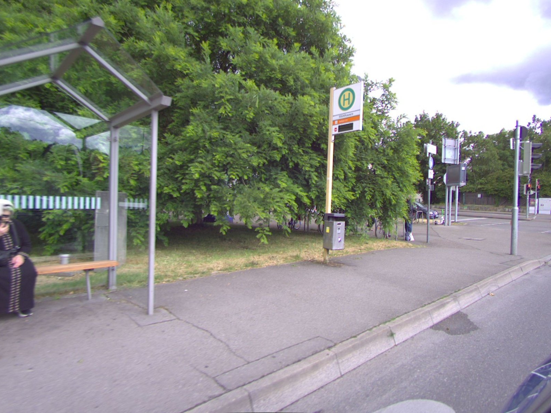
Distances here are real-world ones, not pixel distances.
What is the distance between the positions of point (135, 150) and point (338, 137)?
489 cm

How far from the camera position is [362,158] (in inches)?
416

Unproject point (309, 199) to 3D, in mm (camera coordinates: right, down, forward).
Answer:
(862, -181, 8667)

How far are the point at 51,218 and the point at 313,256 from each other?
572 centimetres

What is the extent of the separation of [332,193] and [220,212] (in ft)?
9.27

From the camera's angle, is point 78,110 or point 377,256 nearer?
point 78,110

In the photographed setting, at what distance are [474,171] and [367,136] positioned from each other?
4506 cm

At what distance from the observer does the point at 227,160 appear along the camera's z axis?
7312 millimetres

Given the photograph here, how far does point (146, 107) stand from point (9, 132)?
577cm

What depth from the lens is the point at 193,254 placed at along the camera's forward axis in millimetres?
7494

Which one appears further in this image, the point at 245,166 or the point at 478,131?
the point at 478,131

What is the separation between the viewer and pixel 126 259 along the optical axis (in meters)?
7.03

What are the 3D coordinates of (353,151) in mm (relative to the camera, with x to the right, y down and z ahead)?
(2146, -1455, 9457)

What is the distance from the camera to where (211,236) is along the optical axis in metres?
11.0

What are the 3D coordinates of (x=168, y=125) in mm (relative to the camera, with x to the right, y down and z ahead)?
(-2750, -1989, 8671)

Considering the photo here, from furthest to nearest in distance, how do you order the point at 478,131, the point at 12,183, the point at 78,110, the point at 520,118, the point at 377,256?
the point at 478,131 → the point at 520,118 → the point at 377,256 → the point at 78,110 → the point at 12,183

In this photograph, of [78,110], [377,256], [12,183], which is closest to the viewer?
[12,183]

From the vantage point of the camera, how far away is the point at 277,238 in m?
10.5

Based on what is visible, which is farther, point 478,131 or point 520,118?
point 478,131

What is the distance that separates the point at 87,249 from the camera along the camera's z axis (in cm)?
800

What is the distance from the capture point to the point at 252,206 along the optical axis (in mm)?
6816

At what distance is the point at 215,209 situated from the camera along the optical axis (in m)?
7.24

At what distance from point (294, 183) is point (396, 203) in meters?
4.60
